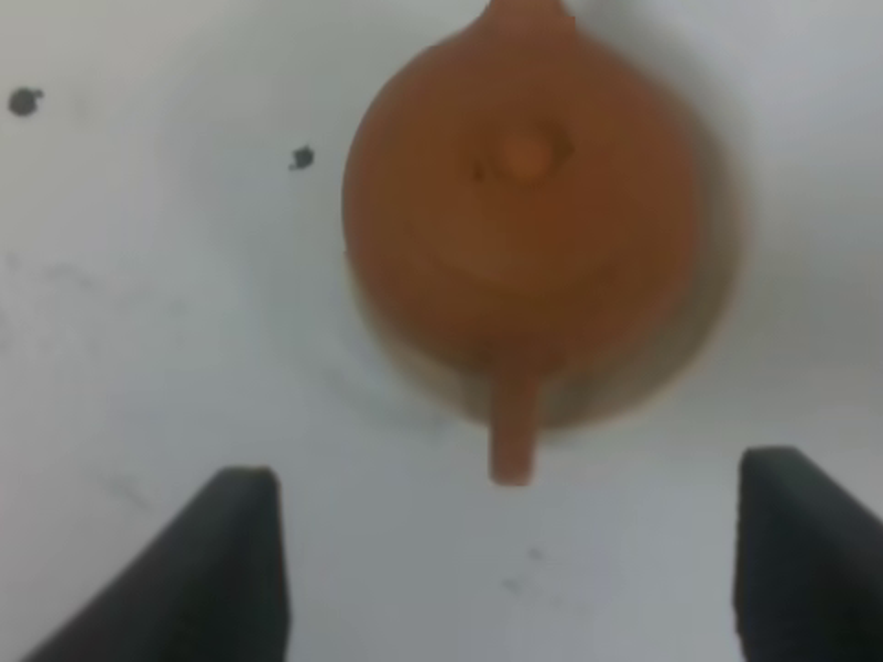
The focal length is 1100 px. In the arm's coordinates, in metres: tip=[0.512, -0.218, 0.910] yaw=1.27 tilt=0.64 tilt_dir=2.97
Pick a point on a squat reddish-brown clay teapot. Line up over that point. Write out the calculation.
Squat reddish-brown clay teapot: at (524, 180)
Spot straight below the gripper: (536, 504)
Gap right in the image ~ 0.001 m
Gap up in the image ~ 0.067 m
Image right, in the arm's axes = (cos(yaw), sin(yaw)) = (cos(1.27), sin(1.27)) = (0.296, 0.955)
Image up, in the arm's axes = (-sin(yaw), cos(yaw)) = (-0.955, 0.296)
Move = gap right * image right + gap up * image up = 0.001 * (0.296, 0.955) + 0.067 * (-0.955, 0.296) = (-0.064, 0.021) m
Target = tip + move = (0.512, -0.218) + (-0.064, 0.021) = (0.448, -0.197) m
Length of the move = sqrt((-0.064)**2 + 0.021**2) = 0.067 m
Already lined up (within 0.02 m)? 0.067 >= 0.02, so no
